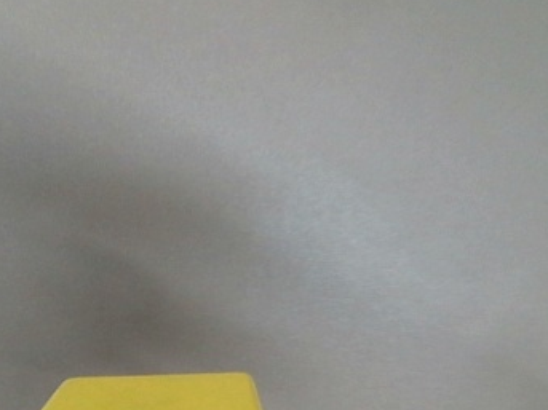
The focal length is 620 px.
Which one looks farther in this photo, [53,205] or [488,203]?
[488,203]

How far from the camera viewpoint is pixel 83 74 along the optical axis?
0.28m

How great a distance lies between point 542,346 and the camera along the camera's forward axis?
29.9 centimetres

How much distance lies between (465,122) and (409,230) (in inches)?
2.14

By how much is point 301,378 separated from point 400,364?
47mm

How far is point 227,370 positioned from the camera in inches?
11.15

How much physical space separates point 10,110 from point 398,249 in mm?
188

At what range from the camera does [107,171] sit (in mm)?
279

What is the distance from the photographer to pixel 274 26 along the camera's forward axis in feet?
0.94

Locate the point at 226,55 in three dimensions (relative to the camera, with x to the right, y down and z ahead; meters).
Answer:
(-0.022, -0.067, 0.285)

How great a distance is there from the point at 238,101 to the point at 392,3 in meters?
0.08

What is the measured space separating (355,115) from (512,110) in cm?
7.1

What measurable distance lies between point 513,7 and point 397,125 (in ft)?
0.24

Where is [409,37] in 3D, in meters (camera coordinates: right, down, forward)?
(0.059, -0.074, 0.294)

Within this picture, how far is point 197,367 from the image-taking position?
28.2 centimetres

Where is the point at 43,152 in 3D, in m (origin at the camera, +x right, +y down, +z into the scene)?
(-0.105, -0.024, 0.276)

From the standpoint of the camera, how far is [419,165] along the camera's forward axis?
294 millimetres

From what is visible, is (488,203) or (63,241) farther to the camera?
(488,203)

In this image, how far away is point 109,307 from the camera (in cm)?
27.8

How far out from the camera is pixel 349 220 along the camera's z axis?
290 mm
